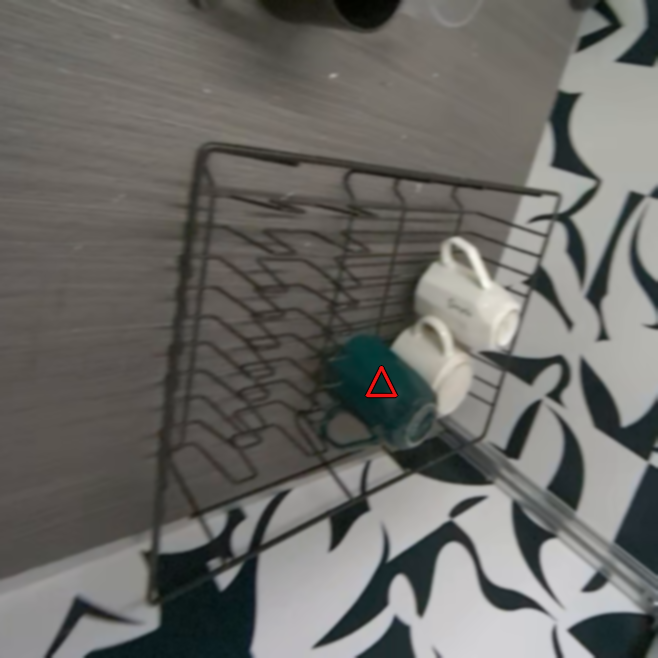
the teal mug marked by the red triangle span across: 11.0 cm
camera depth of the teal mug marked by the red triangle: 49.8 cm
